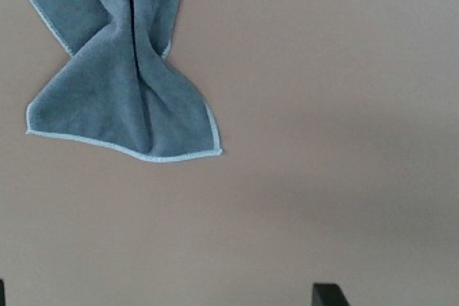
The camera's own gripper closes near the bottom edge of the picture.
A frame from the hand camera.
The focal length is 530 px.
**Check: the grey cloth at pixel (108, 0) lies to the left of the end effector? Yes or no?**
Yes

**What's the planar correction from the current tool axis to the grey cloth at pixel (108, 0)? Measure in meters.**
It's 0.077 m left and 0.121 m up in the gripper's frame.

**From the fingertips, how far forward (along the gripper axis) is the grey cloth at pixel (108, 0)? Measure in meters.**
0.391 m in the pointing direction.

